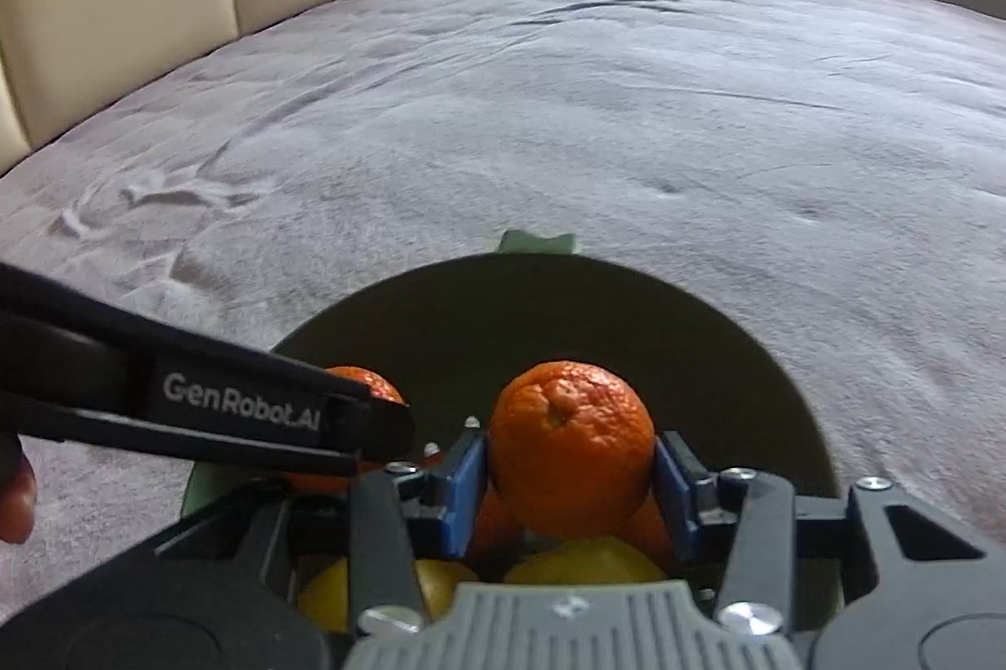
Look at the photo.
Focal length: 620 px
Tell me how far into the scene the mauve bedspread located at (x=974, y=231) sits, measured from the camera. 37.0 centimeters
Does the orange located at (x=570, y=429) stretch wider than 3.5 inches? no
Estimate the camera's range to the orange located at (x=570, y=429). 12.6 centimeters
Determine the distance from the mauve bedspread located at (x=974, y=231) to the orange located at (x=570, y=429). 38.6 centimeters
